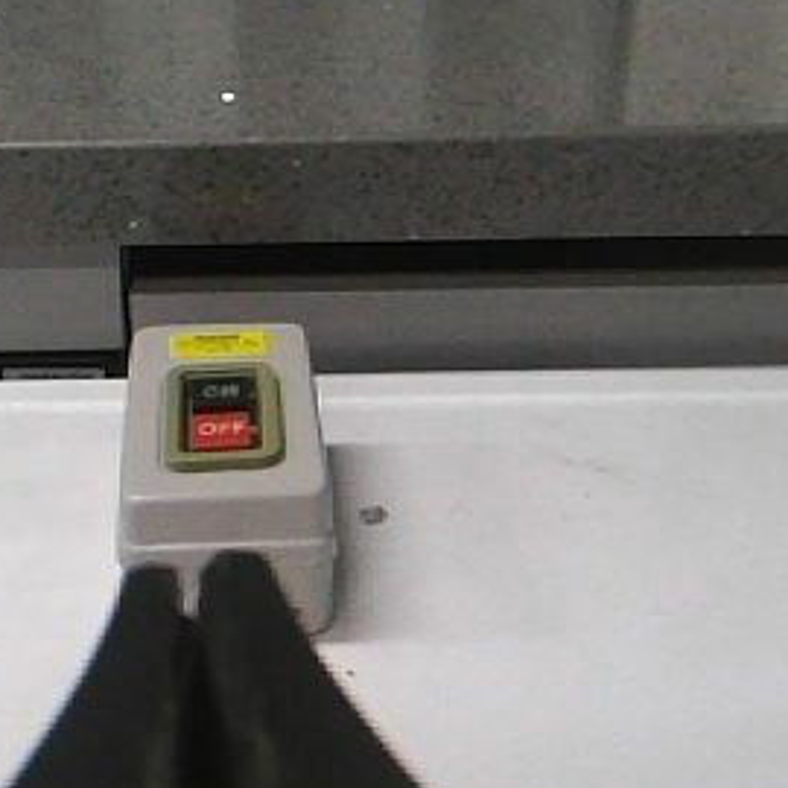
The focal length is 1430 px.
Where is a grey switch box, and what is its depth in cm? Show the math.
Position in the image: (223, 436)
Edges: (124, 468), (328, 480)
Size in pixels = √((328 - 124)² + (480 - 468)²) = 204 px
Physical size ≈ 5.6 cm
Depth = focal length · physical size / size in pixels = 1430 · 5.6 / 204 = 39.3 cm
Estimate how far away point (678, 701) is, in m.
0.372
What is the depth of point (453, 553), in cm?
43.2
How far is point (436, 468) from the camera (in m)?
0.475
